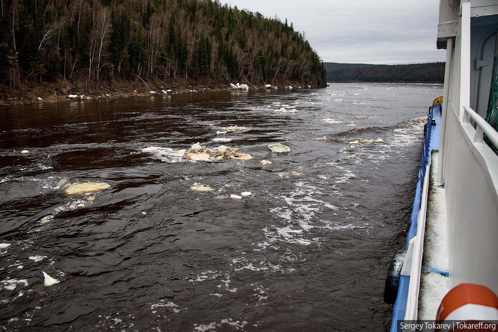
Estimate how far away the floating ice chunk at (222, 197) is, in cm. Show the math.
Endpoints: (213, 197), (229, 196)
Real size ≈ 34.1 cm
Size in pixels = √((229 - 213)² + (197 - 196)²) = 16 px
Focal length ≈ 340 px
Depth = focal length × real size / size in pixels = 340 × 34.1 / 16 = 724.6 cm
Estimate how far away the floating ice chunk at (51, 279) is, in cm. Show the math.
Endpoints: (42, 272), (59, 282)
Real size ≈ 25.4 cm
Size in pixels = √((59 - 42)² + (282 - 272)²) = 20 px
Depth = focal length × real size / size in pixels = 340 × 25.4 / 20 = 431.8 cm
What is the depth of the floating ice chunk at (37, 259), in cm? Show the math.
Endpoints: (28, 257), (46, 257)
Real size ≈ 26.3 cm
Size in pixels = 46 - 28 = 18 px
Depth = focal length × real size / size in pixels = 340 × 26.3 / 18 = 496.8 cm
